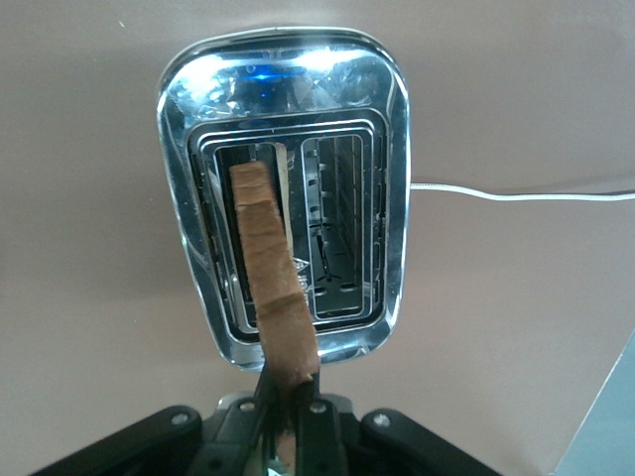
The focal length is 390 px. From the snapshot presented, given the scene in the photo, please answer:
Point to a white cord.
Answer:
[516,196]

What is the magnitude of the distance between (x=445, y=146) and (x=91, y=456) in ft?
1.395

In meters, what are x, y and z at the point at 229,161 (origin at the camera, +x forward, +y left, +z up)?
(0.233, 0.055, 0.048)

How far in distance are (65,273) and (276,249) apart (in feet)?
1.293

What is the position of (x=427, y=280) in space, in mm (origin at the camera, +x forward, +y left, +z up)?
(524, -146, -55)

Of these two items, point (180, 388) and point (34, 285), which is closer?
point (34, 285)

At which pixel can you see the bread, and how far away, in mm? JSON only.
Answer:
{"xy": [273, 268], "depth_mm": 162}

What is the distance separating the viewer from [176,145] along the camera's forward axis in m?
0.221

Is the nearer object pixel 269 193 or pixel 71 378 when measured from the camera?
pixel 269 193

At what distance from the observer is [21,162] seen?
0.381 metres

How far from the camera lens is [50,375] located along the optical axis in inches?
20.21

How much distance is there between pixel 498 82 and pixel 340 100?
275 mm

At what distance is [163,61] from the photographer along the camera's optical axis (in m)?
0.356

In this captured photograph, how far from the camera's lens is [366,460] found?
10.7cm

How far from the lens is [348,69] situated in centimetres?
21.3

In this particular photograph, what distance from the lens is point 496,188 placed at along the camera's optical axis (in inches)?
18.50

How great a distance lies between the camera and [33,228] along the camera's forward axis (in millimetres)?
414

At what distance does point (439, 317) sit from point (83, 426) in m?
0.553

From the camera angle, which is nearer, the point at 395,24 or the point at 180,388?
the point at 395,24
